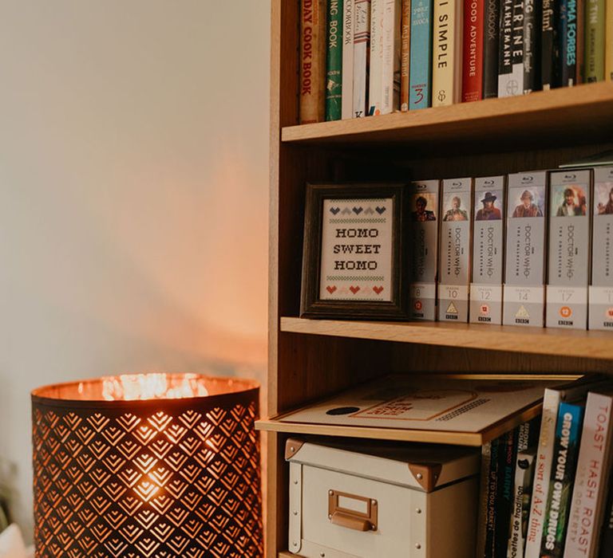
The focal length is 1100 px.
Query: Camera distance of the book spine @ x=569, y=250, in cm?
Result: 127
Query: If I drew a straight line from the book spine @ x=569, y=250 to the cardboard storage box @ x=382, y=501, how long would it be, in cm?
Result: 36
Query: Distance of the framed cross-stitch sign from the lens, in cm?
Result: 137
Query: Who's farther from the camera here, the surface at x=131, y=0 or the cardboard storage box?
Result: surface at x=131, y=0
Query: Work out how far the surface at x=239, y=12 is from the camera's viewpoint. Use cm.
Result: 173
